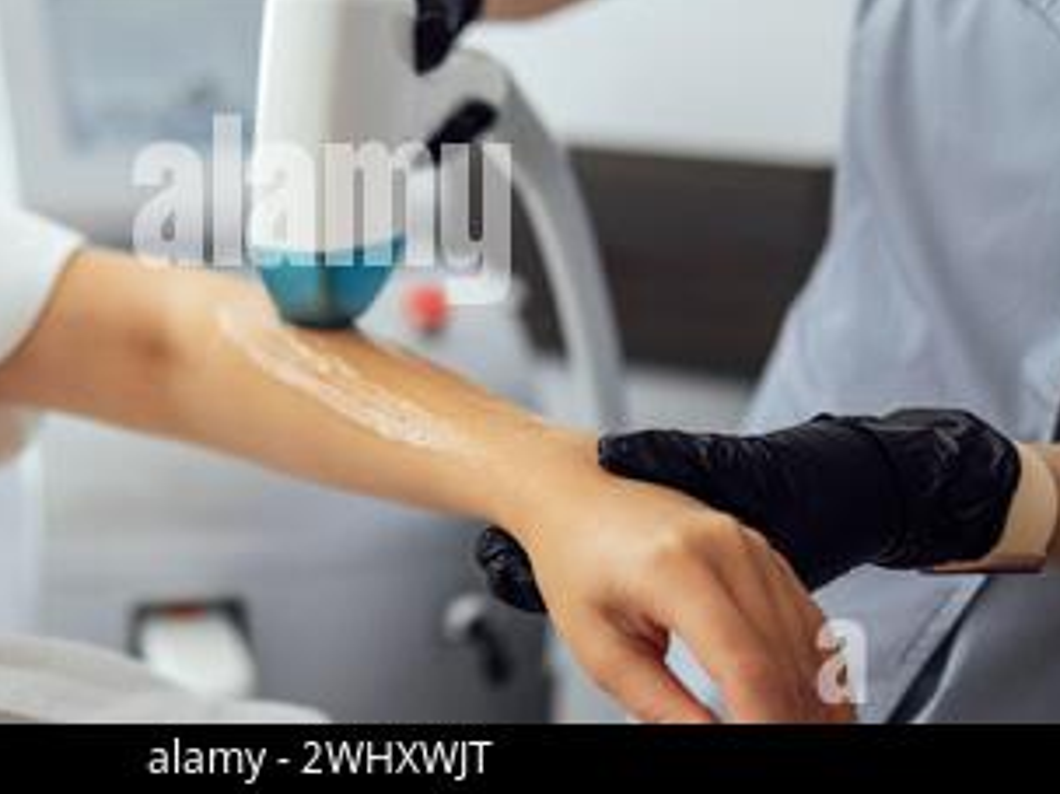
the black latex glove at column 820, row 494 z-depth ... 40 inches.
